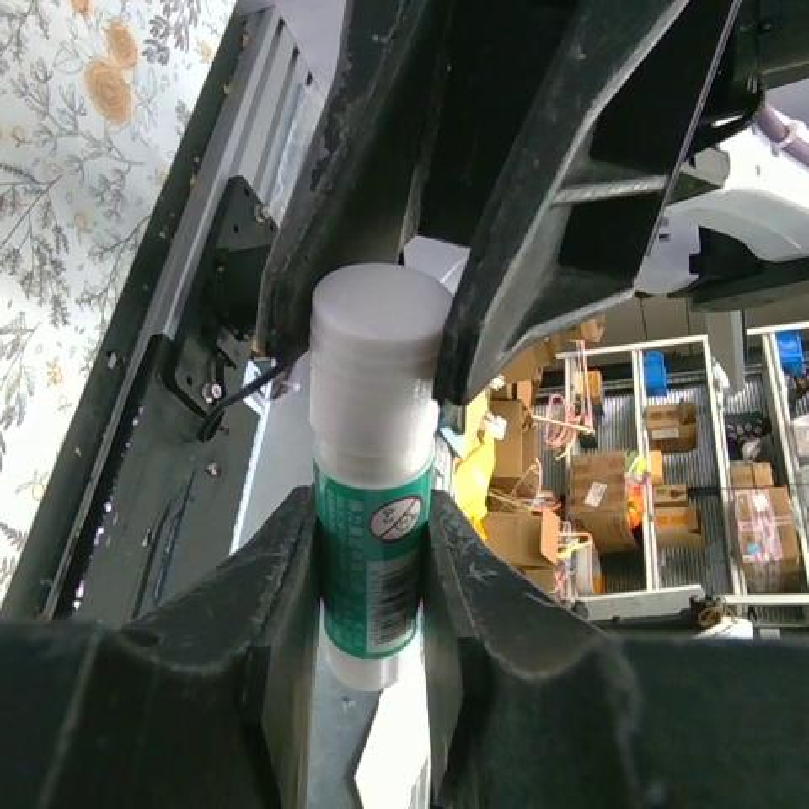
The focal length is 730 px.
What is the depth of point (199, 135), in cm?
54.4
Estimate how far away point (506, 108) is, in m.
0.15
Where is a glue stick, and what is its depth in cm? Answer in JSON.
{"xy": [380, 304], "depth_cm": 9.8}
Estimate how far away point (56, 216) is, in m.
0.41
